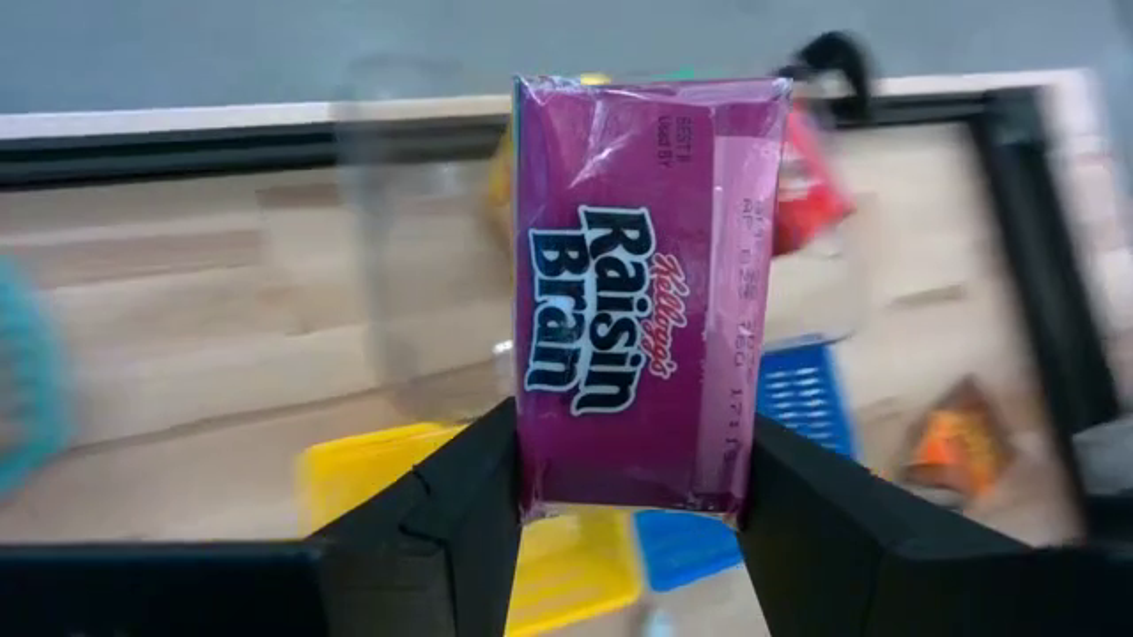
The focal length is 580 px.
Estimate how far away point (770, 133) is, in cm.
8.1
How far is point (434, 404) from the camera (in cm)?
33.8
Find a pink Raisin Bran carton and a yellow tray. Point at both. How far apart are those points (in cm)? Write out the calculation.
Pink Raisin Bran carton: at (647, 160), depth: about 8.0 cm
Yellow tray: at (576, 568), depth: about 32.6 cm
Difference in the image plane: about 16.3 cm
Depth difference = 32.6 - 8.0 = 24.6 cm
Distance = sqrt(difference in the image plane^2 + depth difference^2) = sqrt(16.3^2 + 24.6^2) = 29.5 cm
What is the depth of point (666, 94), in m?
0.080
